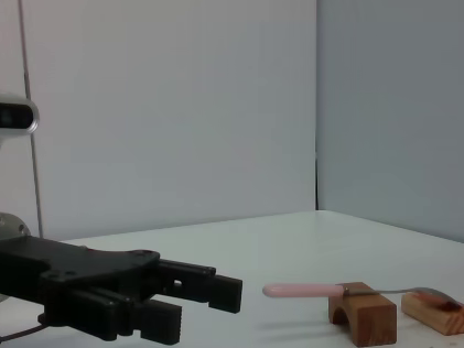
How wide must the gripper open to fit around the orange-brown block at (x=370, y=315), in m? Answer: The orange-brown block at (x=370, y=315): about 0.034 meters.
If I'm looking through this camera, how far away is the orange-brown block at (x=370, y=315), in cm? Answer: The camera is 46.2 centimeters from the orange-brown block at (x=370, y=315).
